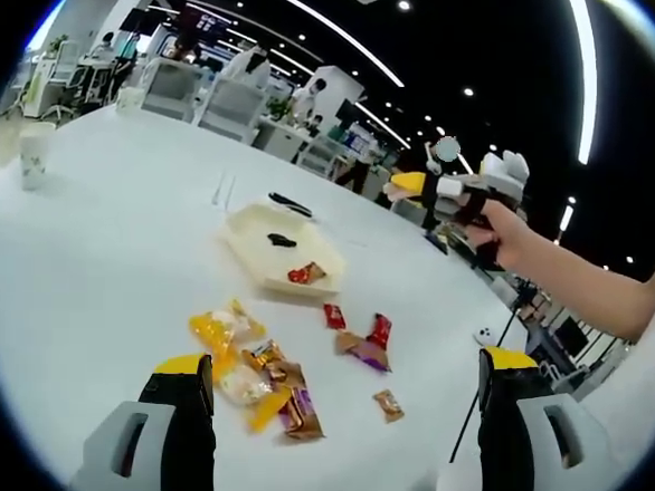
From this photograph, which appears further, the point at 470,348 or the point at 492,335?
the point at 492,335

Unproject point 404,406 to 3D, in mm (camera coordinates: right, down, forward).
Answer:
(94, 206, 239)

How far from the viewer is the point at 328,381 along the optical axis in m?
0.230

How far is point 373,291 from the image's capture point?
0.463 meters

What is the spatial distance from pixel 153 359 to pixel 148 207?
0.778 feet

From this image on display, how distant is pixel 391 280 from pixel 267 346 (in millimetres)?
403

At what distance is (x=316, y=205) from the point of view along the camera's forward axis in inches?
28.00

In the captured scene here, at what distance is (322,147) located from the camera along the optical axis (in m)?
2.879

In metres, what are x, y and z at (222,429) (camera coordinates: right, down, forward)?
(-0.085, 0.143, 0.130)

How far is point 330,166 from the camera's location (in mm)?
3143

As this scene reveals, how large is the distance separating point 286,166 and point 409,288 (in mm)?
682

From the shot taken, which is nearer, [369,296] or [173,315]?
[173,315]

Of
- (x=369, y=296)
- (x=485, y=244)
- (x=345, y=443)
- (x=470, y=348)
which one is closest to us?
(x=345, y=443)

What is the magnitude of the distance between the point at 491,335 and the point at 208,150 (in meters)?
0.996

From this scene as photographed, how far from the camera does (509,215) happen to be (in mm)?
222

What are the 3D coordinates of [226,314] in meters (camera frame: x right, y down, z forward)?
(-0.099, 0.066, 0.209)

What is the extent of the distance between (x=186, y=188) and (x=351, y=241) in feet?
1.383

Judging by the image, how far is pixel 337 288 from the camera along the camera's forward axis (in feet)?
1.105

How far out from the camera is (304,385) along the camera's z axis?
0.634 ft

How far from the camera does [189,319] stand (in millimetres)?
197

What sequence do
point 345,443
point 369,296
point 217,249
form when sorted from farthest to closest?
point 369,296 > point 217,249 > point 345,443

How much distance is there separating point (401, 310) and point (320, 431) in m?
0.335

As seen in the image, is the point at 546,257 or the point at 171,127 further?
the point at 171,127
